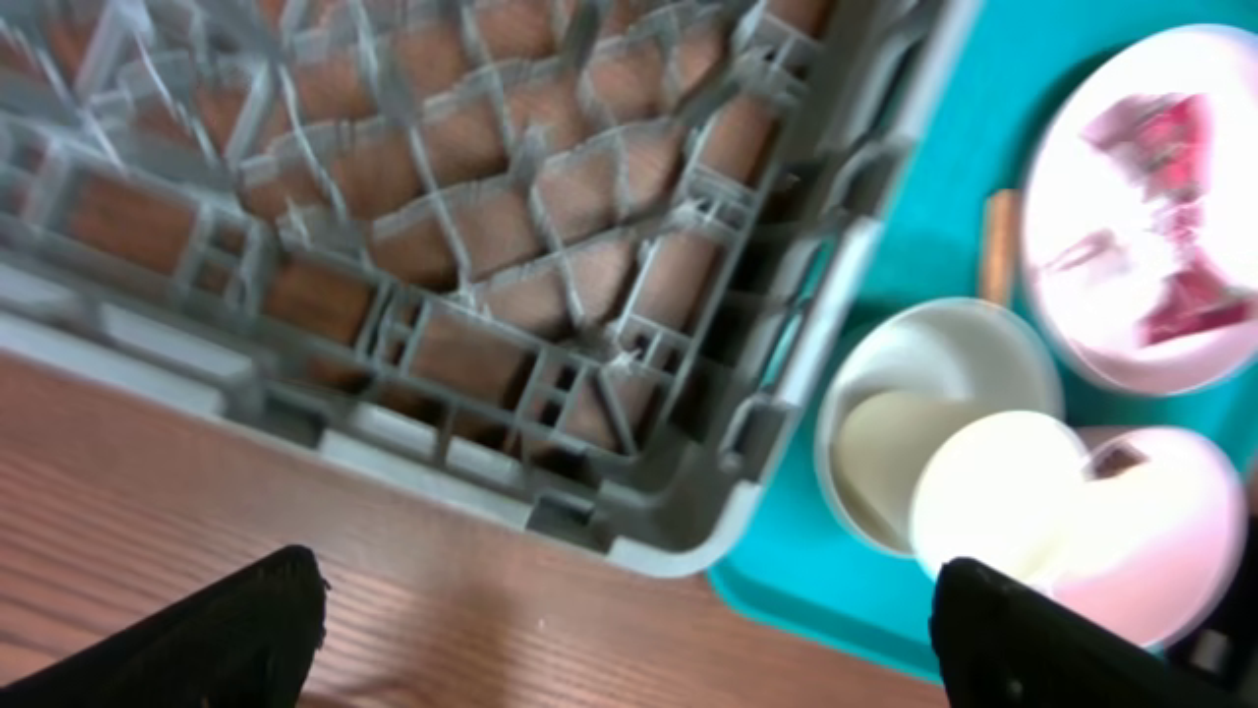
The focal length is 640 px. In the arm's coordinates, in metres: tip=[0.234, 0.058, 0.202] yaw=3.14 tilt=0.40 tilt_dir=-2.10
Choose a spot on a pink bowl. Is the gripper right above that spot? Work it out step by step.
Pink bowl: pixel (1086, 197)
Spot straight below the gripper: (539, 384)
Error right in the picture ≈ 0.283 m
Error up in the picture ≈ 0.091 m
Picture right, in the arm's axes = (cos(yaw), sin(yaw)) = (cos(3.14), sin(3.14)) = (-1.000, 0.002)
Picture up, in the arm's axes = (-sin(yaw), cos(yaw)) = (-0.002, -1.000)
Move = error right × picture right + error up × picture up = 0.283 × (-1.000, 0.002) + 0.091 × (-0.002, -1.000) = (-0.283, -0.090) m
Target = tip + move = (0.234, 0.058) + (-0.283, -0.090) = (-0.049, -0.032) m
Length of the move = √((-0.283)² + (-0.090)²) = 0.297 m
Lined up (within 0.02 m)? 0.297 ≥ 0.02, so no
